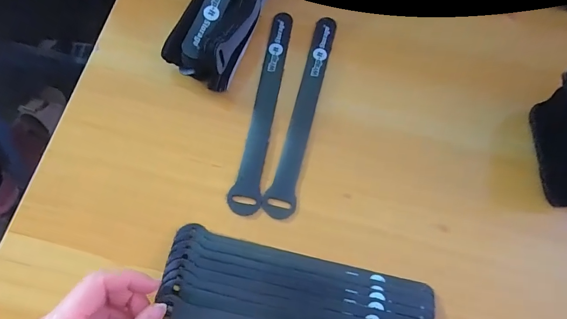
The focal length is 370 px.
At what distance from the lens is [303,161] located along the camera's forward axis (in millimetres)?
318

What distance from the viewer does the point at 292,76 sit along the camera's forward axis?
13.94 inches

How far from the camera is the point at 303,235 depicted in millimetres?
293

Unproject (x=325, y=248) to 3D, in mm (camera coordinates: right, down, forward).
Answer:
(33, 70, 289)

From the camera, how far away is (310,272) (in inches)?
11.10

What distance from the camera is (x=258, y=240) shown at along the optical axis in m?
0.295

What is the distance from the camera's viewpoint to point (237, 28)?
0.325 metres

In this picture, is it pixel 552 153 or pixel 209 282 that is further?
pixel 552 153

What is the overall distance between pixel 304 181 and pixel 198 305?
0.126 meters

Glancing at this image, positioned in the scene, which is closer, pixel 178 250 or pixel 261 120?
pixel 178 250

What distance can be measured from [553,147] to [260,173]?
24.7 centimetres

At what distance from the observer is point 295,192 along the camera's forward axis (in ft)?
1.009

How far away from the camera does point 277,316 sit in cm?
26.7

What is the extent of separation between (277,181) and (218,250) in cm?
7.3

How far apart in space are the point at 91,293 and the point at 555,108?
37.9 centimetres

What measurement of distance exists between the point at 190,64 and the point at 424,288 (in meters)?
0.264

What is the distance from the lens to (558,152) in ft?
1.005

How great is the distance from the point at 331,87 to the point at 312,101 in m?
0.025

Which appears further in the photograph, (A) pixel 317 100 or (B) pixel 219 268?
(A) pixel 317 100

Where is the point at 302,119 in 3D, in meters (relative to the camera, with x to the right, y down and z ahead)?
(0.017, -0.036, 0.336)

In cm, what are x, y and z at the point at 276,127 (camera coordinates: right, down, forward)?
(-0.6, -2.8, 32.8)
